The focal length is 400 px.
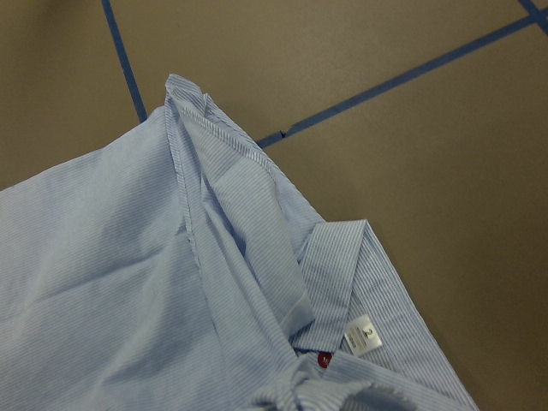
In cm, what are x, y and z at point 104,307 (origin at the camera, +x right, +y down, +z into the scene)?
(-15.3, 9.3, 35.5)

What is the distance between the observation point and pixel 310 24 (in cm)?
42.2

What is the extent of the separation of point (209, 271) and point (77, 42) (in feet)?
1.144

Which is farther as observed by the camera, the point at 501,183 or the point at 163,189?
the point at 163,189

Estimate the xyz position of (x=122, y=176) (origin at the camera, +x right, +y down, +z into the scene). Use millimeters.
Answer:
(-153, -28, 397)

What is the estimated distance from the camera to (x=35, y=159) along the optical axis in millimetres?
439

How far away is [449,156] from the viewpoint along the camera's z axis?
1.141ft

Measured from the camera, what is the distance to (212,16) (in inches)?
17.81

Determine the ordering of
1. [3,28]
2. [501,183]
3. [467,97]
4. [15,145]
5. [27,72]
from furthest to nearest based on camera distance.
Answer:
1. [3,28]
2. [27,72]
3. [15,145]
4. [467,97]
5. [501,183]

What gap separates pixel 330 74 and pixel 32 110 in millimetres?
347

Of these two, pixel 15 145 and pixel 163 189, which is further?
pixel 15 145

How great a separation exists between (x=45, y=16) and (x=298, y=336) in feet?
1.664

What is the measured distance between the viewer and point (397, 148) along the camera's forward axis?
359 mm

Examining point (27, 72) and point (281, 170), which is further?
point (27, 72)

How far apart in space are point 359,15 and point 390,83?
3.55 inches

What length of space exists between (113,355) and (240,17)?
36.9 cm

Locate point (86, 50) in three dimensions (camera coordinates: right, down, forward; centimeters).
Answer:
(-22.6, -18.5, 47.5)

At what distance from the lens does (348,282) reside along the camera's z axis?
0.312 meters

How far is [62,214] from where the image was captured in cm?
40.0

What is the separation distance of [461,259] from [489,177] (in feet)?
0.250

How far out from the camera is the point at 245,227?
0.334 metres

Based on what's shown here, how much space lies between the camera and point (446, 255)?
323 mm

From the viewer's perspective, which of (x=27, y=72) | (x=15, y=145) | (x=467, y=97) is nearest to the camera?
(x=467, y=97)
